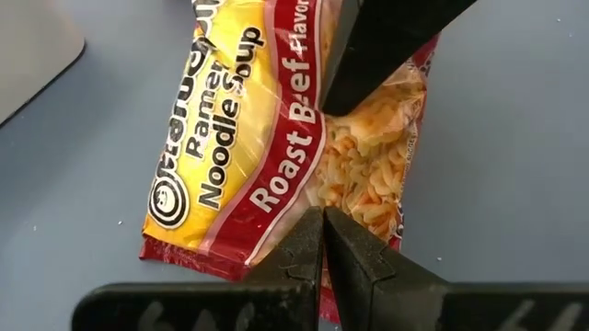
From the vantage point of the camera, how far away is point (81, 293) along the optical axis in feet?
0.391

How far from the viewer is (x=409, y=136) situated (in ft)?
0.337

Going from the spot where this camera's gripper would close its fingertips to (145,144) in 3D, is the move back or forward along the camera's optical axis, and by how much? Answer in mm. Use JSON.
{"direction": "forward", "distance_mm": 39}

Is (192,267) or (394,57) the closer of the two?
(394,57)

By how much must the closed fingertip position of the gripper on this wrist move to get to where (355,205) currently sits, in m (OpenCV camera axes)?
(0.010, -0.006, -0.009)

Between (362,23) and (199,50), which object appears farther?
(199,50)

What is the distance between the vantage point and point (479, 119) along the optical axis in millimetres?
133

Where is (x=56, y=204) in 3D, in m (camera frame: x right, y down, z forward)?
(-0.114, 0.017, 0.139)

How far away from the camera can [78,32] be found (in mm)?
197

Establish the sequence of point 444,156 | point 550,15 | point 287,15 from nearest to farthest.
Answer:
point 287,15, point 444,156, point 550,15

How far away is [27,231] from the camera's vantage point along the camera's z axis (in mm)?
135

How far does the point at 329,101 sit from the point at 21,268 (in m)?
0.147

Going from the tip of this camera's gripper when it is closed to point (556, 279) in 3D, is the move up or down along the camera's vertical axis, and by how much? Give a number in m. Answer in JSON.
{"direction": "down", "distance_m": 0.020}

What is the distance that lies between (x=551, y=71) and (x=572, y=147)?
1.64 inches

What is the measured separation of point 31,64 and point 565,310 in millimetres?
265

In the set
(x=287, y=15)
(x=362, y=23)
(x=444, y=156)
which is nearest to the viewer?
(x=362, y=23)

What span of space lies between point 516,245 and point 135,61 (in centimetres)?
21.2

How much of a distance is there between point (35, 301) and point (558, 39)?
266mm

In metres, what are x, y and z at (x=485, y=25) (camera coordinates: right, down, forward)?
(0.100, -0.076, 0.157)

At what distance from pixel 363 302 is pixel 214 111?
0.249 feet

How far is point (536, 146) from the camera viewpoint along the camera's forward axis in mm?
124

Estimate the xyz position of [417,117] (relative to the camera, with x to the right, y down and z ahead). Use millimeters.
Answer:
(42, -18, 103)

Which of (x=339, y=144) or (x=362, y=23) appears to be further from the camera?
(x=339, y=144)

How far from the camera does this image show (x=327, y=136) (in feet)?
0.333

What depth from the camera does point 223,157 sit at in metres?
0.103

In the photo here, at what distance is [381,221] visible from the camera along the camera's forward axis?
0.327 feet

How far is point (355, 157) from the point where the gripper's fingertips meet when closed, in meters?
0.026
